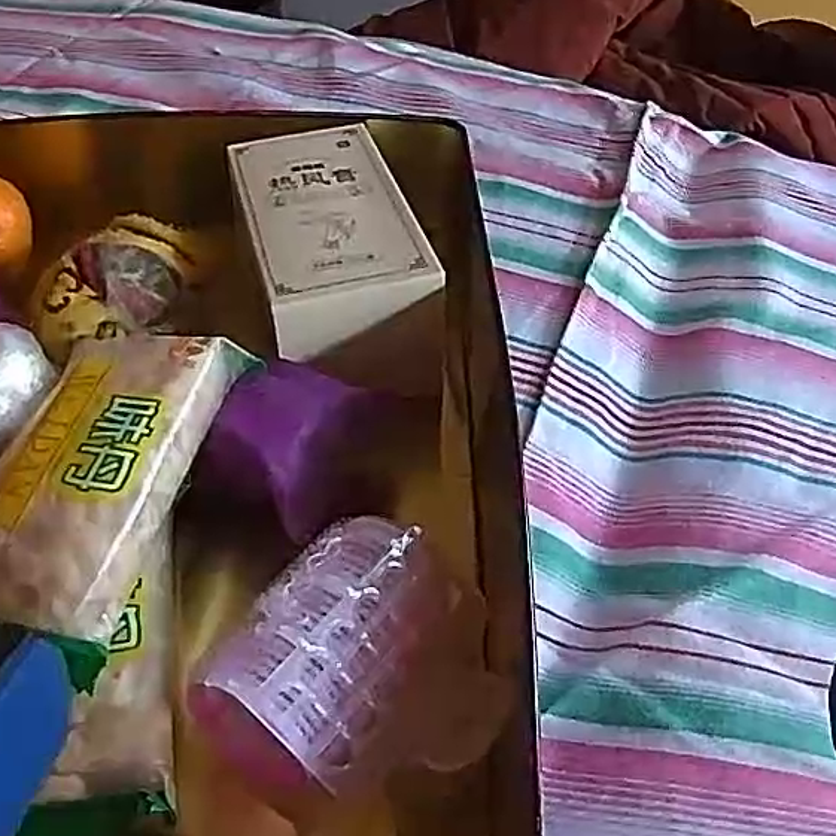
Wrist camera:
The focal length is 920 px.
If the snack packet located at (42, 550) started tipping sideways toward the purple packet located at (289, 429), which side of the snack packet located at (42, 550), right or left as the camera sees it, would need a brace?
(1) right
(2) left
1

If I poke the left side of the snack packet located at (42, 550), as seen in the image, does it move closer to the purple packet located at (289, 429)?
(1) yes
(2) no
1

